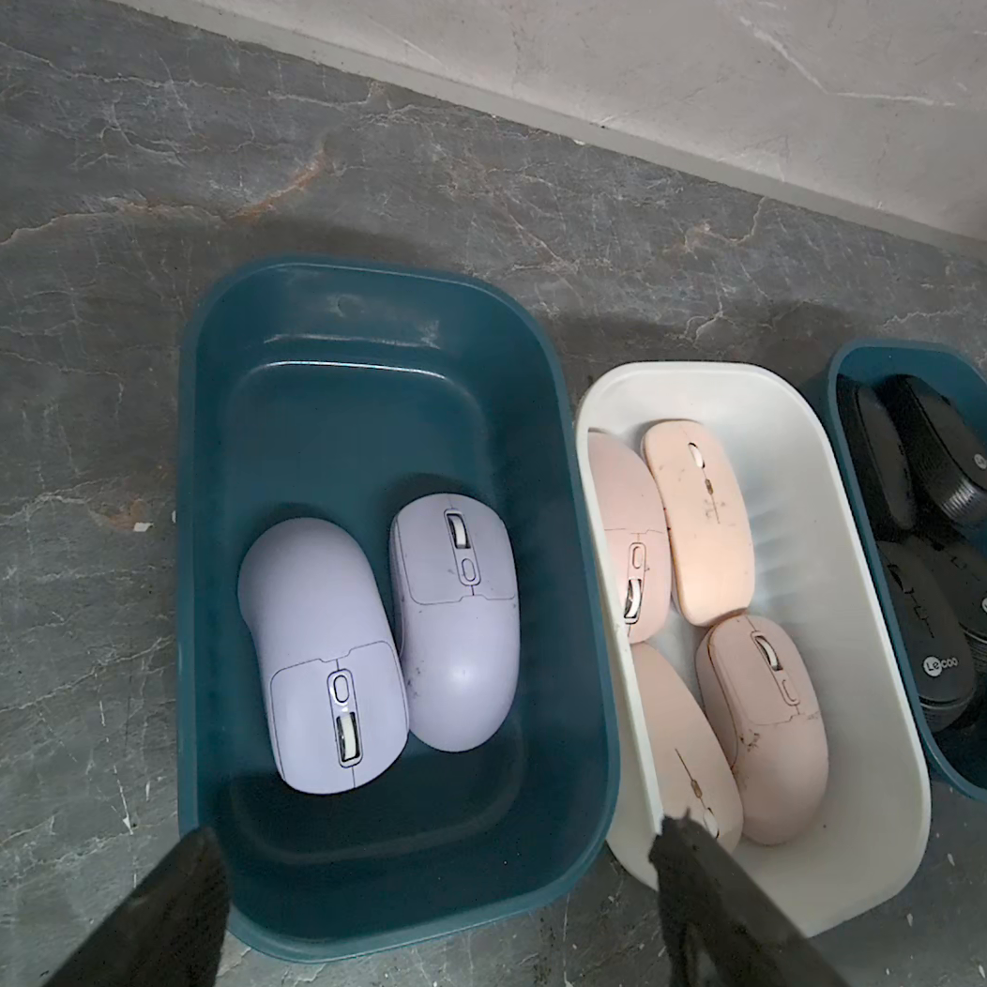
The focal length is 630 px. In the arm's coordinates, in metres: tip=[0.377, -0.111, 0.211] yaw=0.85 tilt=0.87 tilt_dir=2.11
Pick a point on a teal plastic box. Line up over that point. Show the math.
Teal plastic box: pixel (392, 296)
Spot straight below the gripper: (292, 796)
Error right in the image ≈ 0.024 m
Error up in the image ≈ 0.202 m
Image right, in the arm's axes = (cos(yaw), sin(yaw)) = (cos(0.85), sin(0.85)) = (0.660, 0.751)
Image up, in the arm's axes = (-sin(yaw), cos(yaw)) = (-0.751, 0.660)
Move = error right × image right + error up × image up = 0.024 × (0.660, 0.751) + 0.202 × (-0.751, 0.660) = (-0.136, 0.151) m
New position = tip + move = (0.377, -0.111) + (-0.136, 0.151) = (0.241, 0.040) m
Distance to move = √((-0.136)² + 0.151²) = 0.203 m
Lined up before moving (within 0.02 m)? 0.203 ≥ 0.02, so no
